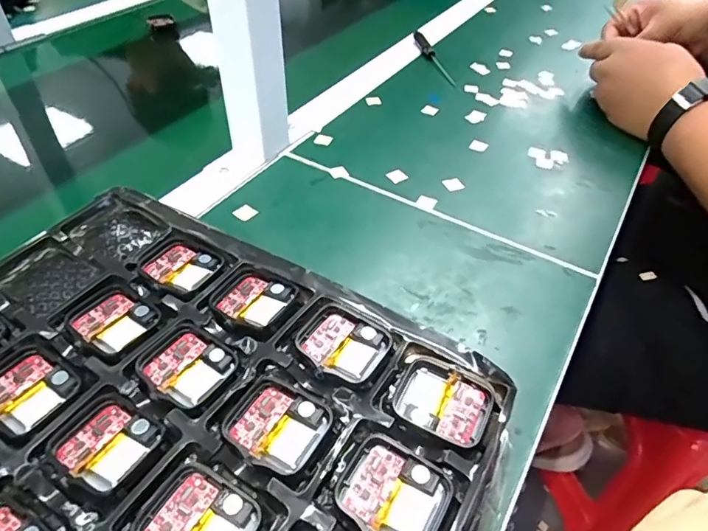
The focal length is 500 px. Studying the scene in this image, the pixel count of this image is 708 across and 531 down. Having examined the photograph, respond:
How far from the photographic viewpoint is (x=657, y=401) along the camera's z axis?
58.5cm

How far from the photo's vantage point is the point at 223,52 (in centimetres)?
41.3

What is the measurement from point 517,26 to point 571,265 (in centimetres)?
50.0

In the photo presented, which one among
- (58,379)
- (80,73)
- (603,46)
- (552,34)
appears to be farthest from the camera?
(80,73)

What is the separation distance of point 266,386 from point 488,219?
0.259 meters

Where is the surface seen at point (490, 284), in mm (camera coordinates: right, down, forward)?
(101, 14, 371)

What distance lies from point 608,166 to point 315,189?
0.292 meters

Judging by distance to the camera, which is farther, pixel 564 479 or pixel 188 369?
pixel 564 479

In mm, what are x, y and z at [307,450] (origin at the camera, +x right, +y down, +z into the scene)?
(-20, 81, 218)

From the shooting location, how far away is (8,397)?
23.4 cm

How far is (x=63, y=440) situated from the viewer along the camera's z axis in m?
0.219

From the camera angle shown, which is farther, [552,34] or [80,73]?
[80,73]

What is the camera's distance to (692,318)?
21.87 inches

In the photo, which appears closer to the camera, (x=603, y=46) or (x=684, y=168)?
(x=684, y=168)

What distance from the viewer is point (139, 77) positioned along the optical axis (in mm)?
1250

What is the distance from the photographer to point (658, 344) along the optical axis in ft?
1.833

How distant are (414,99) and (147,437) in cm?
46.7

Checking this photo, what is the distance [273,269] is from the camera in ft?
0.955

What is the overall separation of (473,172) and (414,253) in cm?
12.3

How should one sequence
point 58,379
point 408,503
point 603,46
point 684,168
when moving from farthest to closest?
point 603,46 > point 684,168 > point 58,379 > point 408,503

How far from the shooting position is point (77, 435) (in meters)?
0.222

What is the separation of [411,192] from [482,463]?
0.279 m

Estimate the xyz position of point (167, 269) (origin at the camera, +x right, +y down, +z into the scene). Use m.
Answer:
(-0.110, 0.002, 0.295)
